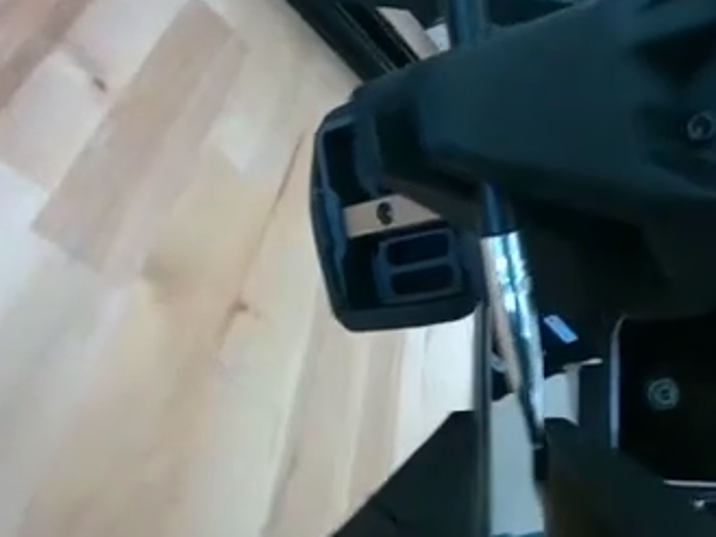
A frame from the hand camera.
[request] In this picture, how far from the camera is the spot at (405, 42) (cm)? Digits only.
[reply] 60.1
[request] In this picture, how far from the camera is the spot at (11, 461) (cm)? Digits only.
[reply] 23.6
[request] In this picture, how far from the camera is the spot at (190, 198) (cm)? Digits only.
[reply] 35.4
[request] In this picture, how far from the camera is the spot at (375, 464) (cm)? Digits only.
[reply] 36.4
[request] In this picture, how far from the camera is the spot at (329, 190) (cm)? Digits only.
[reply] 20.2
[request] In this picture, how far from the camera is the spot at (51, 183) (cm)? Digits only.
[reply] 30.0
